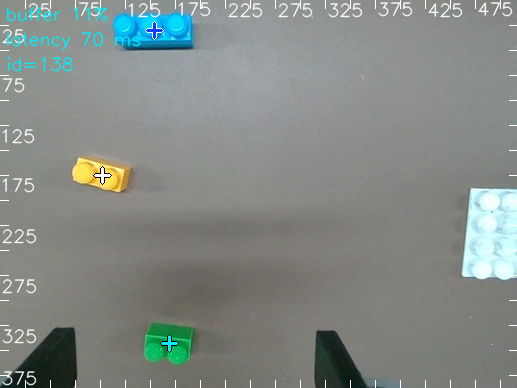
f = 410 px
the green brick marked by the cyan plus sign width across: 0.065 m.
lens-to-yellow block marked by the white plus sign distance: 0.512 m.
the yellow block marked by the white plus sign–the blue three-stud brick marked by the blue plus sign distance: 0.189 m.
